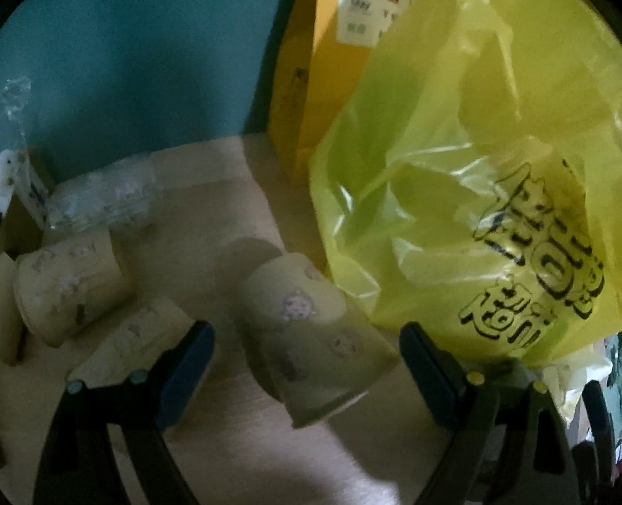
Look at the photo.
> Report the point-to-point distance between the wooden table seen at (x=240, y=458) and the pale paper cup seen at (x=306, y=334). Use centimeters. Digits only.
10.9
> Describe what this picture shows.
A dark gripper reaches over a pale tabletop where patterned paper cups lie on their sides near a yellow plastic bag, with a blue surface behind them.
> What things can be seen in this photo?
There are several pale patterned paper cups, a yellow plastic bag with black lettering, a yellow-orange box, some clear plastic wrapping and a dark two-fingered gripper.
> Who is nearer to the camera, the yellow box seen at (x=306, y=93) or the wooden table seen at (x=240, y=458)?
wooden table
